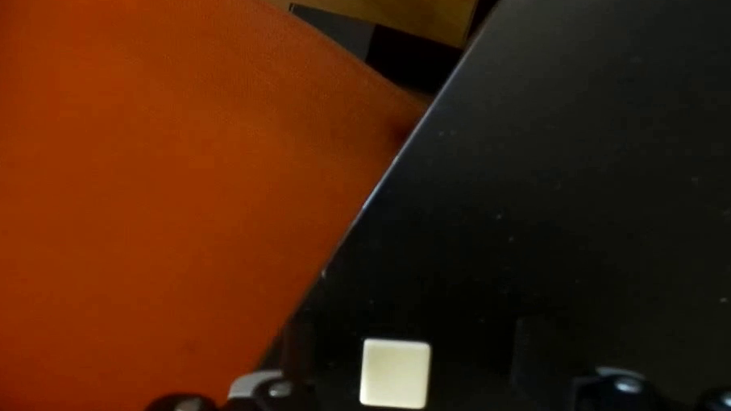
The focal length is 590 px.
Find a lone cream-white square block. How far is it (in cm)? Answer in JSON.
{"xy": [396, 374], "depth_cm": 17.4}
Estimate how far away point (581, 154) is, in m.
0.162
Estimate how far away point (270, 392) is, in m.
0.122
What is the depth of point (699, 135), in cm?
15.9
